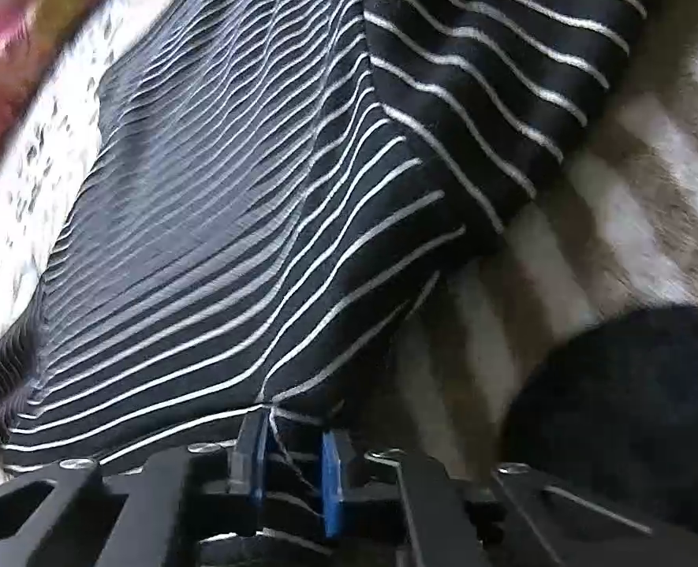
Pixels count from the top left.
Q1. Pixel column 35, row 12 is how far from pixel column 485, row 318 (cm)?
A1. I get 90 centimetres.

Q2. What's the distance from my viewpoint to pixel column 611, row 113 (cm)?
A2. Somewhere near 14 centimetres.

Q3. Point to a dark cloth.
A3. column 657, row 411

